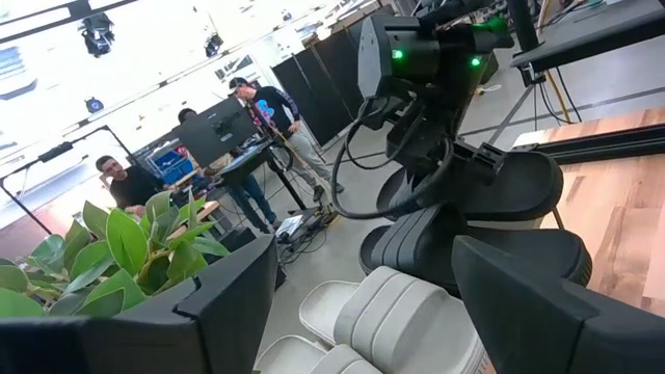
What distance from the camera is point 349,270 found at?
8.015 feet

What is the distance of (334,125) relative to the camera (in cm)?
521.0

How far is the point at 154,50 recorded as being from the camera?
154.59 inches

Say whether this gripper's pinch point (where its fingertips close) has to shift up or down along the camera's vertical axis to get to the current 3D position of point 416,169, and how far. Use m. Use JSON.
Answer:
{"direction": "up", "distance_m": 0.041}

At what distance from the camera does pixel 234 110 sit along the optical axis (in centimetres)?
312.1

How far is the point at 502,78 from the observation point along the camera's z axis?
394.9cm

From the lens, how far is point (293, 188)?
3711 millimetres

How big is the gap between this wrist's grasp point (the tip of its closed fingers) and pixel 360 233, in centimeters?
275.1

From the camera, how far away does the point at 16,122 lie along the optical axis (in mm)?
3254

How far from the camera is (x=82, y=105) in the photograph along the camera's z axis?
354.8cm

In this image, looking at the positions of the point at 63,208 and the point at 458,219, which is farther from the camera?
the point at 63,208

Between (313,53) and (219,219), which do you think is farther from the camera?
(313,53)

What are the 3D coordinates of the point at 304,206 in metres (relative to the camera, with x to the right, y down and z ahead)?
(-0.323, 0.174, 3.582)

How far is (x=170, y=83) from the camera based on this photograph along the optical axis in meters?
4.014

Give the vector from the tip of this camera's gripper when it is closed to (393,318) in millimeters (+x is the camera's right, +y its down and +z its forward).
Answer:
(42, 97, 192)

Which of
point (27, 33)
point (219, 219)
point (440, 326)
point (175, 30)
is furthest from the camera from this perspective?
point (175, 30)

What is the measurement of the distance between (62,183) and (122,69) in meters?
1.481

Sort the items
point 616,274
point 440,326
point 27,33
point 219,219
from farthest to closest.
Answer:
1. point 219,219
2. point 27,33
3. point 616,274
4. point 440,326

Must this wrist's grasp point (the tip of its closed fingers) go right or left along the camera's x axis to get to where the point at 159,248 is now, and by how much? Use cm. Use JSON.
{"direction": "left", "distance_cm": 9.9}

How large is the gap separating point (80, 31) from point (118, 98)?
0.744 m

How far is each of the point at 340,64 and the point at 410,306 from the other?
5142 millimetres

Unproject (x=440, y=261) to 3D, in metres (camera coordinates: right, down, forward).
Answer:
(0.107, 0.073, 0.344)

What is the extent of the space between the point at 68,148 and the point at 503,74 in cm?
467.3

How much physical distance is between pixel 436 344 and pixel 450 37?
27.5 cm

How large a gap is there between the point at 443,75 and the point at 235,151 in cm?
301.6

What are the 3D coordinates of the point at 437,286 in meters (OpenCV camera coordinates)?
(0.098, 0.093, 0.322)

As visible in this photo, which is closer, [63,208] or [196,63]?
[63,208]
